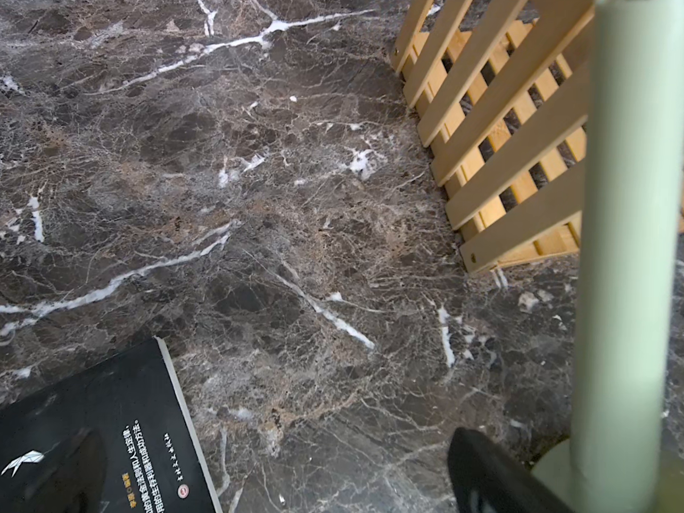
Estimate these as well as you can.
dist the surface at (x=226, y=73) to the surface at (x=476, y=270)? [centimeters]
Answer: 26.7 cm
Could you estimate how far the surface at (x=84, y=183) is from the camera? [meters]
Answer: 0.255 m
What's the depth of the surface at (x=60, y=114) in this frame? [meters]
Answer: 0.268 m
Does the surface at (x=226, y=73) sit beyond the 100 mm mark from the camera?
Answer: Yes
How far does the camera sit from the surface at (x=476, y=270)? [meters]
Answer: 0.295 m
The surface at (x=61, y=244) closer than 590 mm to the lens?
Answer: Yes
